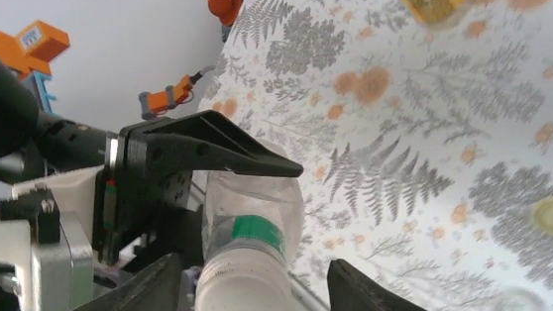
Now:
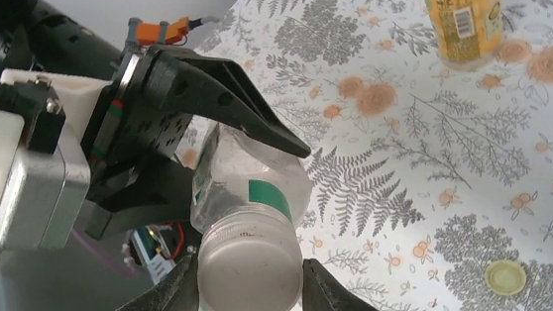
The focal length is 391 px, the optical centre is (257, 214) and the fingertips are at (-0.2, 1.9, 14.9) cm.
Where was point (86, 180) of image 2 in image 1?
[90, 255]
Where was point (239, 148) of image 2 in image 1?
[225, 189]
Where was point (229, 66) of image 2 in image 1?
[206, 117]
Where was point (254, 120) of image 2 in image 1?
[235, 159]
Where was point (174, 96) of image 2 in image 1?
[153, 163]
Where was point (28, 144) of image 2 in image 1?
[38, 240]
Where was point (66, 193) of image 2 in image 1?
[77, 270]
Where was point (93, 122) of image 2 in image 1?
[97, 202]
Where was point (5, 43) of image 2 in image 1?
[22, 157]
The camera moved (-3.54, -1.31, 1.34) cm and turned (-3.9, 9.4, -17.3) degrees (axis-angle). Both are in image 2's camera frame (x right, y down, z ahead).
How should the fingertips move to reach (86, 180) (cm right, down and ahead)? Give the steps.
Same point in image 1: (90, 255)
Lens distortion: small
Corrected for the turn = (90, 255) rotated by (3.9, -9.4, 17.3) degrees = (8, 165)
Disparity in x = 8 − 86 = -78 px
Pixels from centre = 8 − 257 = -249 px
Depth = (focal length × move right − pixels from centre × move ahead) / disparity = (391 × (-3.54) − (-249) × 1.34) / (-78) = (-1384.14 − (-333.66)) / (-78) = -1050.48 / (-78) = 13.5 cm
Right of the camera = (x − centre x) × depth / focal length = (86 − 257) × 13.5 / 391 = -5.9 cm
Down from the camera = (y − centre y) × depth / focal length = (180 − 214) × 13.5 / 391 = -1.2 cm
From the fingertips = (right, down, depth) − fingertips = (-5.9, -1.2, 13.5) − (-0.2, 1.9, 14.9) = (-5.7, -3.1, -1.4) cm
Between the fingers? no
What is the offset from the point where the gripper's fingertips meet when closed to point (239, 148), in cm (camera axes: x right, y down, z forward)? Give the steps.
Same point in image 1: (225, 189)
Lens distortion: small
Corrected for the turn = (225, 189) rotated by (3.9, -9.4, 17.3) degrees = (173, 143)
Disparity in x = 173 − 239 = -66 px
Pixels from centre = 173 − 257 = -84 px
Depth = (focal length × move right − pixels from centre × move ahead) / disparity = (391 × (-3.54) − (-84) × 1.34) / (-66) = (-1384.14 − (-112.56)) / (-66) = -1271.58 / (-66) = 19.3 cm
Right of the camera = (x − centre x) × depth / focal length = (239 − 257) × 19.3 / 391 = -0.9 cm
Down from the camera = (y − centre y) × depth / focal length = (148 − 214) × 19.3 / 391 = -3.3 cm
From the fingertips = (right, down, depth) − fingertips = (-0.9, -3.3, 19.3) − (-0.2, 1.9, 14.9) = (-0.7, -5.2, 4.4) cm
Between the fingers? no
